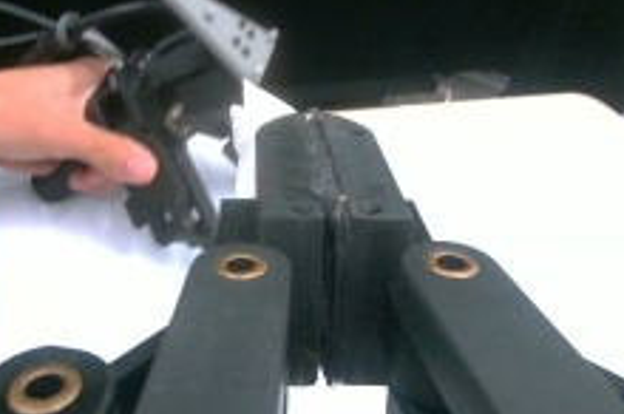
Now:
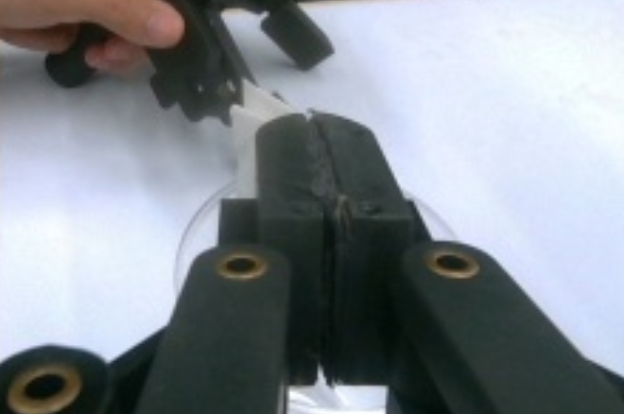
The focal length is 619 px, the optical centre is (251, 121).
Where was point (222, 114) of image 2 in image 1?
[187, 240]
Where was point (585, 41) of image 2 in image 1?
[506, 159]
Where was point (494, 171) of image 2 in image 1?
hidden
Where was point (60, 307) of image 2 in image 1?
hidden
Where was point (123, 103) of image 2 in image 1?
[100, 218]
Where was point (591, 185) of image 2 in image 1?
hidden
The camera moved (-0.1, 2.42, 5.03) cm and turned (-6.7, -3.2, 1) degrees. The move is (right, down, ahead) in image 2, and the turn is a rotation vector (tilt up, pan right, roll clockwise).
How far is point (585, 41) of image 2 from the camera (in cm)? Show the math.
Match in image 1: (506, 159)
Lens distortion: small
With the camera's turn undone = (506, 159) rotated by (6.7, 3.2, -1) degrees = (547, 82)
Disparity in y = 82 - 41 = 41 px
Pixels from centre = 82 - 121 = -39 px
Depth = (focal length · move down - pixels from centre · move ahead) / disparity = (619 · 2.42 - (-39) · 5.03) / 41 = (1497.98 - (-196.17)) / 41 = 1694.15 / 41 = 41.3 cm
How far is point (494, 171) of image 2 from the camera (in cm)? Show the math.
Match in image 1: hidden, so can't triangulate
Estimated depth ≈ 30.7 cm
